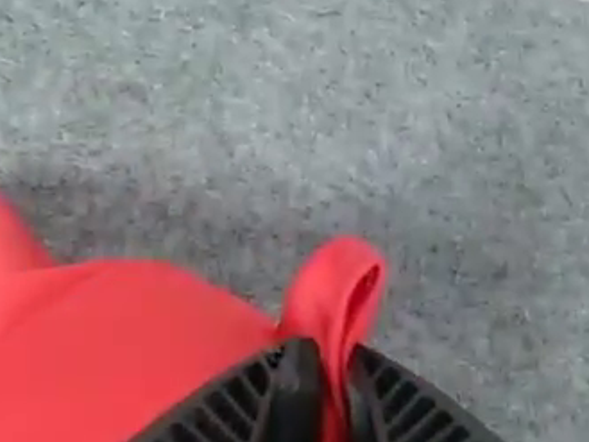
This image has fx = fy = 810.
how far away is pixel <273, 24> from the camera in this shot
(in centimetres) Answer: Somewhere near 35.4 cm.
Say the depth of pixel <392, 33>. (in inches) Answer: I'd say 14.3 in.
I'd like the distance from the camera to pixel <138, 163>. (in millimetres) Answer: Pixel <138, 163> sits about 324 mm away.
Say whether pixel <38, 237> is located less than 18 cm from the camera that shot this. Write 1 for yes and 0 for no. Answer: 0
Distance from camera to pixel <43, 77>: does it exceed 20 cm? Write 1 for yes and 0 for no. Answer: 1
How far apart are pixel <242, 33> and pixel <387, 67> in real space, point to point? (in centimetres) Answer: Best guess: 6.4 cm.
